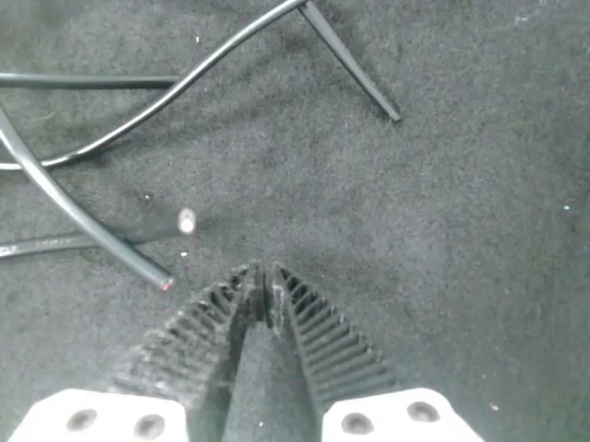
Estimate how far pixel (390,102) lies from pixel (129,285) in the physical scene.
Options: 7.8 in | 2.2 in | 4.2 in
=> 4.2 in
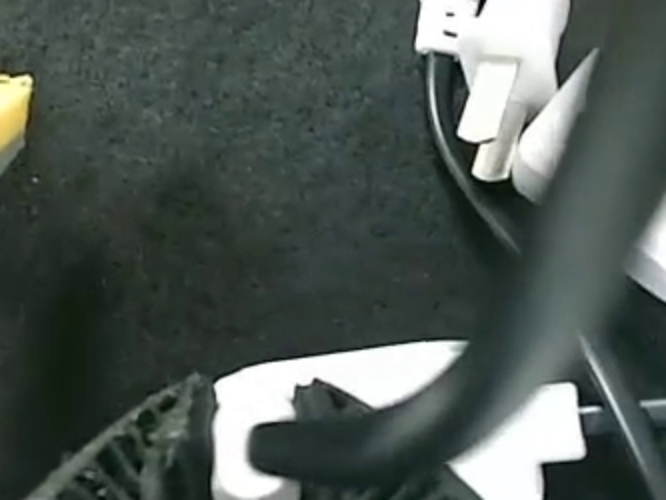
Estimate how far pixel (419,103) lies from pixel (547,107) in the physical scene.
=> 1.0 in
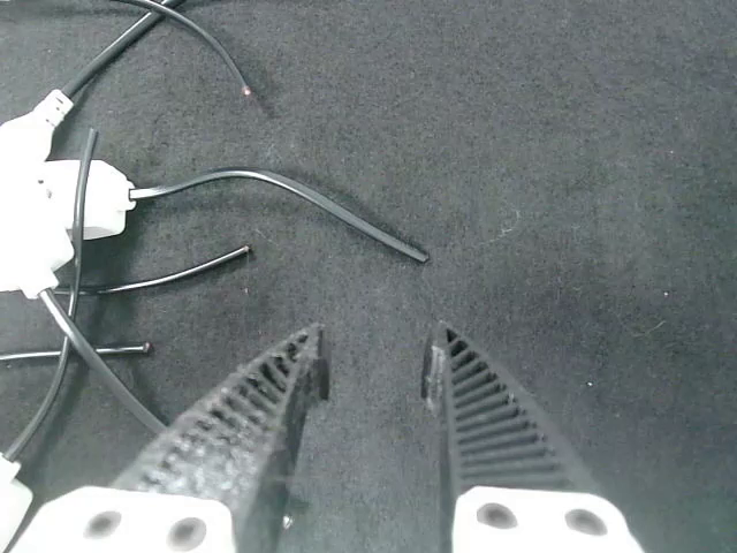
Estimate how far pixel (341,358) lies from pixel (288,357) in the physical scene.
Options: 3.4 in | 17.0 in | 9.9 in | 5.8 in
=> 3.4 in
